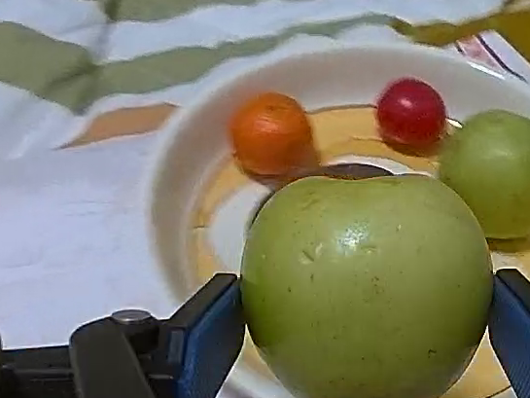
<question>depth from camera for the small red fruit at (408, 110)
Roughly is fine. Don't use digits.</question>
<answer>Thirty-three centimetres</answer>
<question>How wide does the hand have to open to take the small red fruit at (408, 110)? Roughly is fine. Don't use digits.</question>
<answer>Three centimetres</answer>
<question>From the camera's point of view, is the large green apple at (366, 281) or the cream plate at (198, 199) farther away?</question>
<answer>The cream plate</answer>
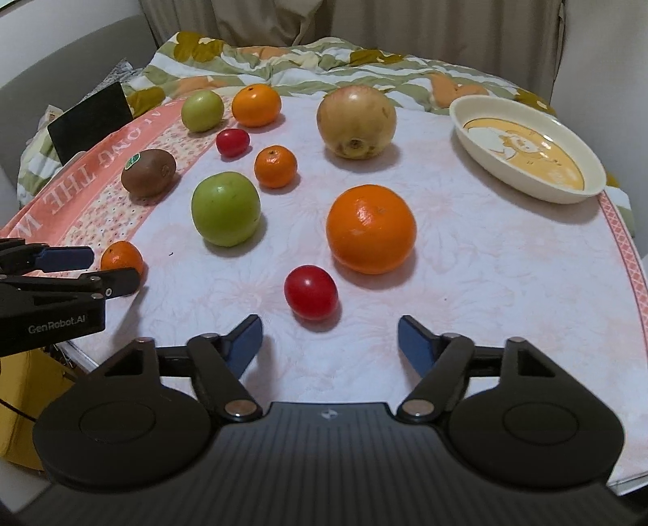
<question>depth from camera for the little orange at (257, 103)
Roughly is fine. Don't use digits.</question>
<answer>Thirty-one centimetres</answer>
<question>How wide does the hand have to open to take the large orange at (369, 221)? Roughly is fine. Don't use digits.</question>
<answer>Six centimetres</answer>
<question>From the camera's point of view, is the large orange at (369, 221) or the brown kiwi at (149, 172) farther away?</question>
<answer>The brown kiwi</answer>
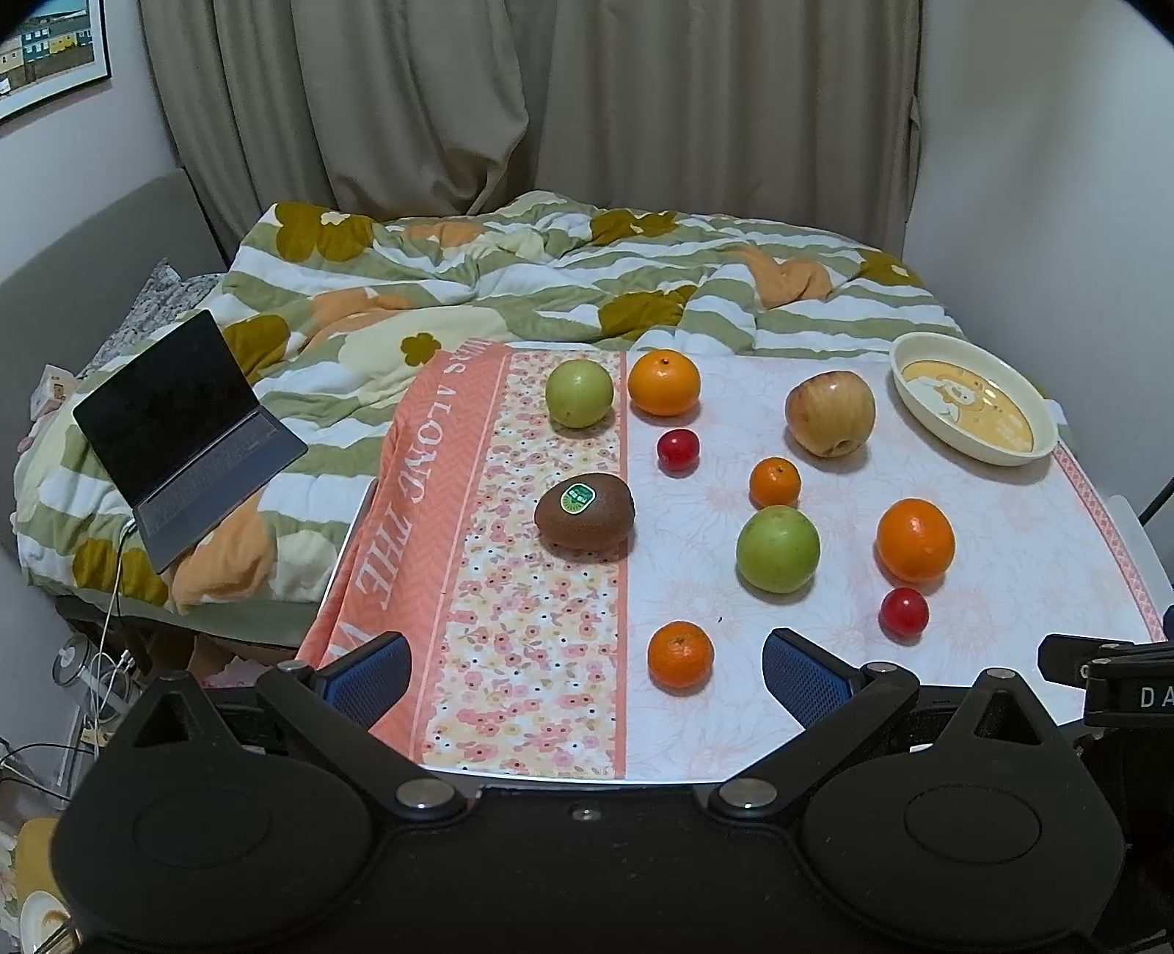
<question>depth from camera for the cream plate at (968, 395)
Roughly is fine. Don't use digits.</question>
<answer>Forty-seven centimetres</answer>
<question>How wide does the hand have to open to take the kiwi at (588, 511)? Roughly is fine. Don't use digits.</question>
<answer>Six centimetres</answer>
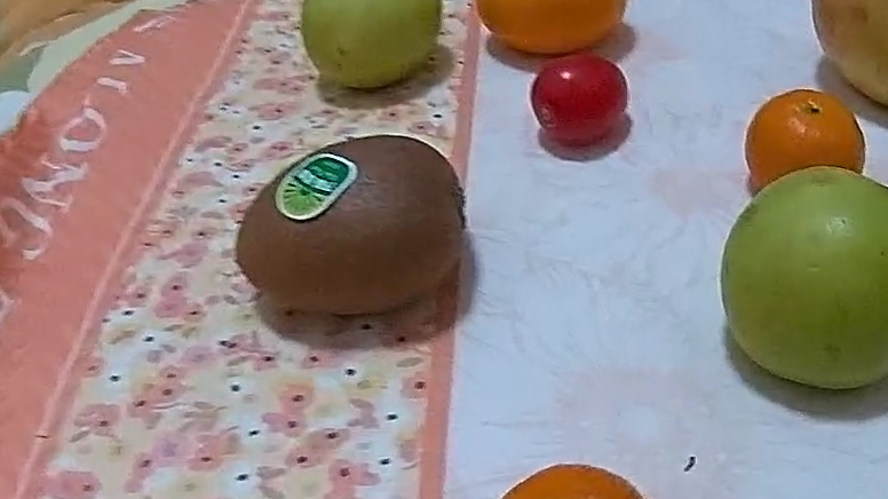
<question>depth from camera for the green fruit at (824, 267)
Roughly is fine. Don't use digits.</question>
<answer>Eighteen centimetres</answer>
